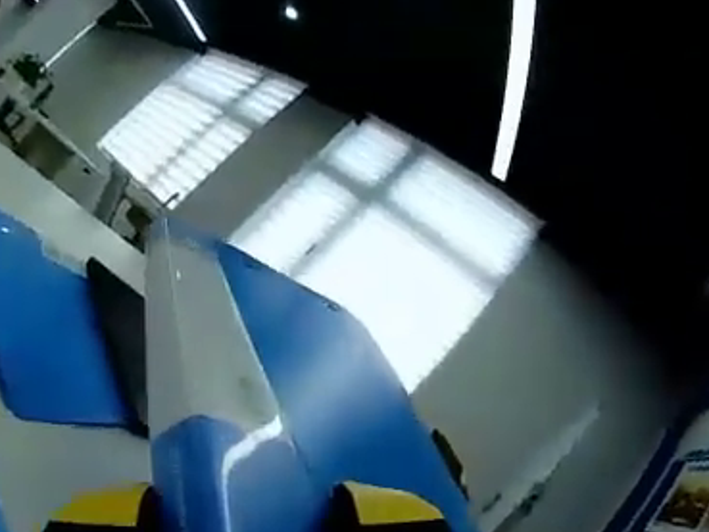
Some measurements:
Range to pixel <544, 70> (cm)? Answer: 202
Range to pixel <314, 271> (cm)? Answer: 281
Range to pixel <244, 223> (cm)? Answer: 305
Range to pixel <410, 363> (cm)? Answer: 244
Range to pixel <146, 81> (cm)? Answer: 418
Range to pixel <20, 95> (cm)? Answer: 213
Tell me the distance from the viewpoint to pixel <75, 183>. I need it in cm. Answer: 287
